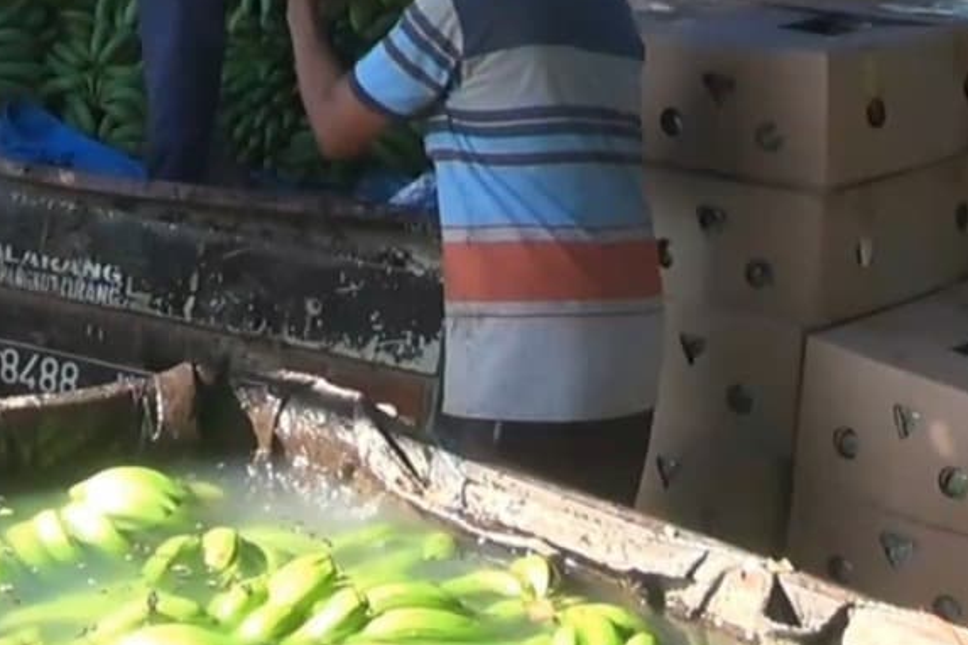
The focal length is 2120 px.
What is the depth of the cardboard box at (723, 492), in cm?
410.5
